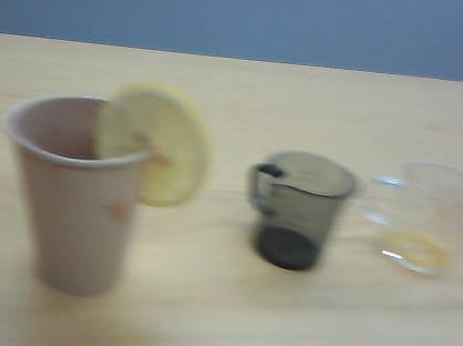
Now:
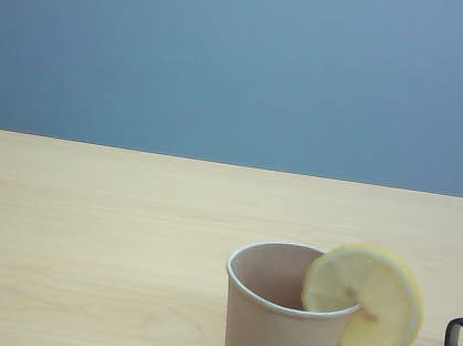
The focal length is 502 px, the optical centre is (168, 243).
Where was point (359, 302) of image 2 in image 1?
[150, 146]
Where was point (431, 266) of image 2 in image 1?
[243, 129]
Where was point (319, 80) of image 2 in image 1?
out of view
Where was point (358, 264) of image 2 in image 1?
[146, 107]
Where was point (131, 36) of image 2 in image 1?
out of view
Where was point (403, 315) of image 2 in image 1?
[194, 153]
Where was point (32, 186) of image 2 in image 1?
out of view
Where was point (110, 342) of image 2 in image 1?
out of view
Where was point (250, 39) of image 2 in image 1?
out of view
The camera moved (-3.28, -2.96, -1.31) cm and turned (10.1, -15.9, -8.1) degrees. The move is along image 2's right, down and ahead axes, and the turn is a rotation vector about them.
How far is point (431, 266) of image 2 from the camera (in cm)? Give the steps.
Same point in image 1: (243, 129)
Lens distortion: small
Without the rotation = (243, 129) rotated by (-10.1, 15.9, 8.1) degrees = (402, 236)
Disparity in y = 236 − 266 = -30 px
Pixels from centre = 236 − 243 = -7 px
Depth = (focal length × move down − pixels from centre × move ahead) ÷ disparity = (502 × (-2.96) − (-7) × (-1.31)) ÷ (-30) = (-1485.92 − 9.17) ÷ (-30) = -1495.09 ÷ (-30) = 49.8 cm
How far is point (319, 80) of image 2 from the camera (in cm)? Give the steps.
Same point in image 1: out of view, so can't triangulate
Estimated depth ≈ 64.9 cm
